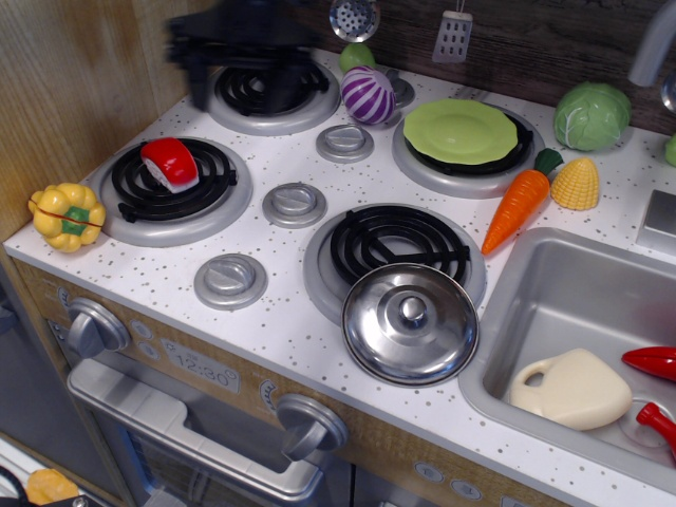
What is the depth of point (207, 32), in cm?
39.9
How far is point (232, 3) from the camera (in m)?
0.404
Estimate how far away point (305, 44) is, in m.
0.418
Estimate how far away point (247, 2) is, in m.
0.376
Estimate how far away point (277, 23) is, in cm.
39.3
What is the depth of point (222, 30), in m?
0.404
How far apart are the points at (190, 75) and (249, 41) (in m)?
0.046
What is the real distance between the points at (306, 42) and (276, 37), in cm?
2.5
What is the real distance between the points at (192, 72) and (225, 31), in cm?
3.4
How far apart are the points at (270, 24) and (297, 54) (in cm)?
4.0
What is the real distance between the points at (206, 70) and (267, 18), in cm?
5.5
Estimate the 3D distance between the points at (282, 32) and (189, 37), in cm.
5.9
